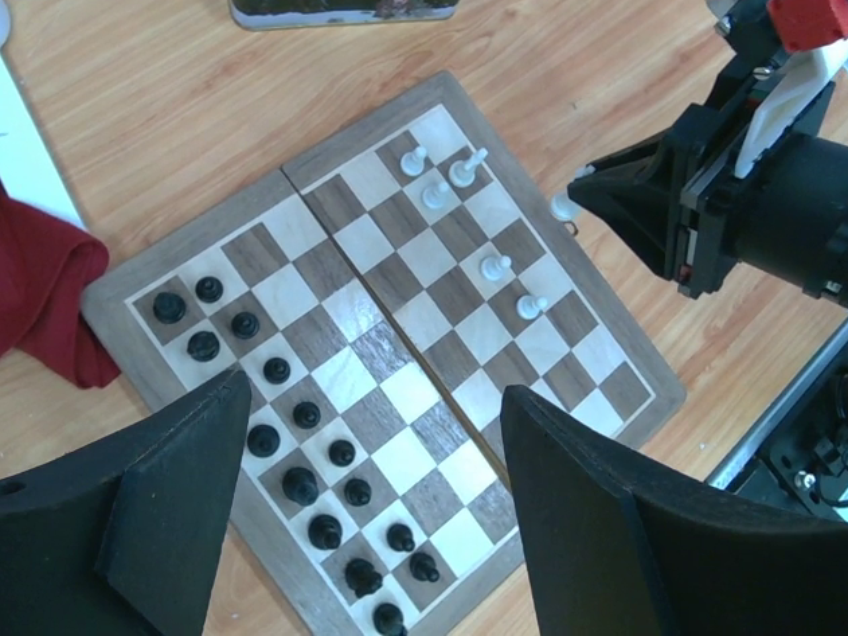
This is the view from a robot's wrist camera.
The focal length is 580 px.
Query: How far apart are the fingertips and the chessboard seen at (316,289)? Answer in a sentence.
Result: I estimate 21.1 cm.
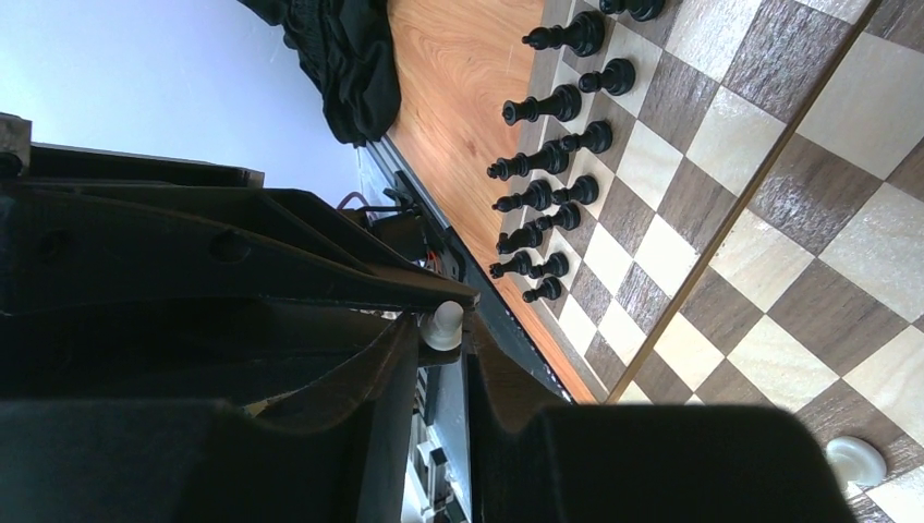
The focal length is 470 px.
Query: How far apart are the fingertips and the folding wooden chessboard seen at (742,299)? Answer in a sentence.
Result: I estimate 12.2 cm.
